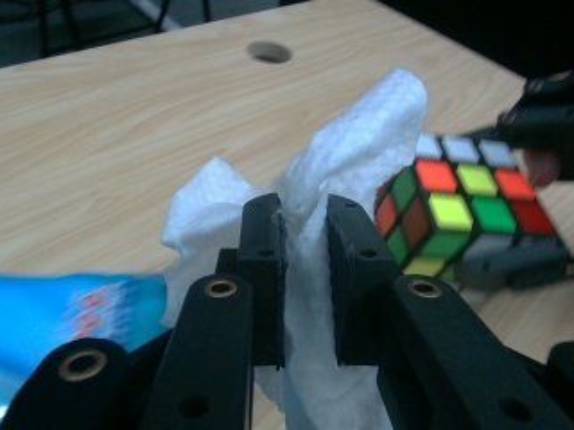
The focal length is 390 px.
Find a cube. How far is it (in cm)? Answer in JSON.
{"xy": [458, 208], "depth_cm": 15.0}
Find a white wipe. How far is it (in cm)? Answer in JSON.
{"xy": [325, 395], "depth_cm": 8.8}
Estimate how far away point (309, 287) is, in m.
0.092
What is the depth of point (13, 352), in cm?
12.8
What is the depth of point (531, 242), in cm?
14.8
